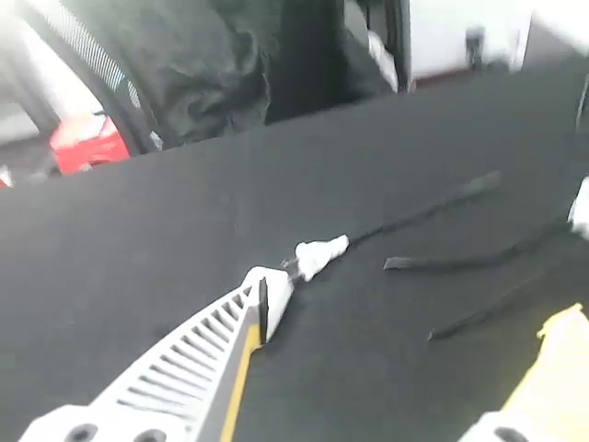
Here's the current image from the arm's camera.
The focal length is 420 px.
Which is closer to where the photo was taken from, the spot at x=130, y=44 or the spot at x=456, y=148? the spot at x=456, y=148
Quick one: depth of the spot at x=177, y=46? 52.2 cm
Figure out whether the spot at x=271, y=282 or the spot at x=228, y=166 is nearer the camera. the spot at x=271, y=282
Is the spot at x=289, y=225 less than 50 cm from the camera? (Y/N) Y
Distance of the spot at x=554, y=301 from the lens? 26.8 cm
